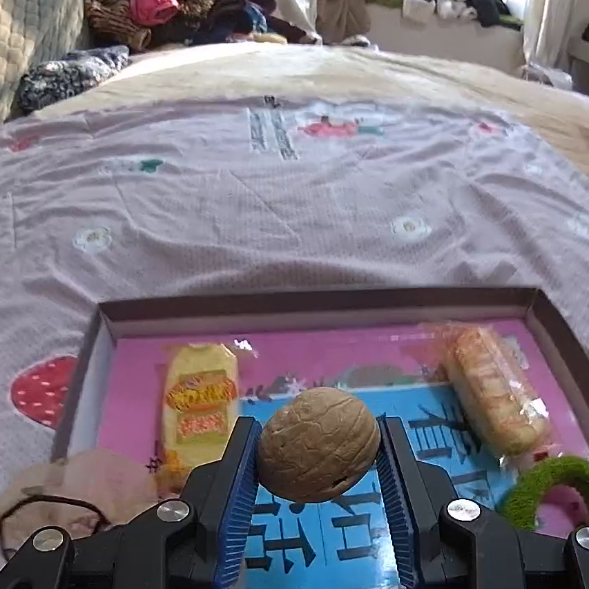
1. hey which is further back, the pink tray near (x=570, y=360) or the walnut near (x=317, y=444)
Between the pink tray near (x=570, y=360) and the walnut near (x=317, y=444), the more distant from the lens is the pink tray.
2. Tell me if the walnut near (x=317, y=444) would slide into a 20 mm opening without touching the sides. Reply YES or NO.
NO
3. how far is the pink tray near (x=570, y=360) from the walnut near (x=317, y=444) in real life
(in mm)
The vector from the walnut near (x=317, y=444) to the pink tray near (x=570, y=360) has a length of 221 mm.
